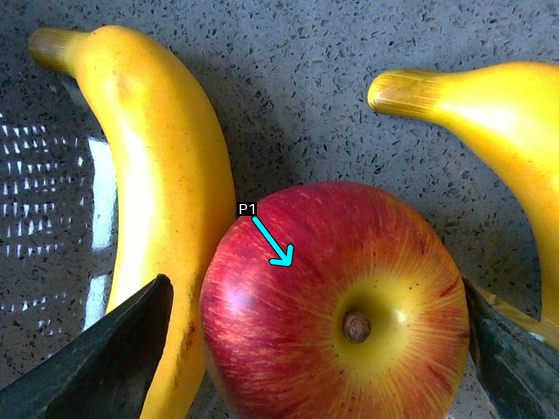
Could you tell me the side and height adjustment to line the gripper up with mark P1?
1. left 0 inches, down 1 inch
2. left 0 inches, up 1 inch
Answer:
2
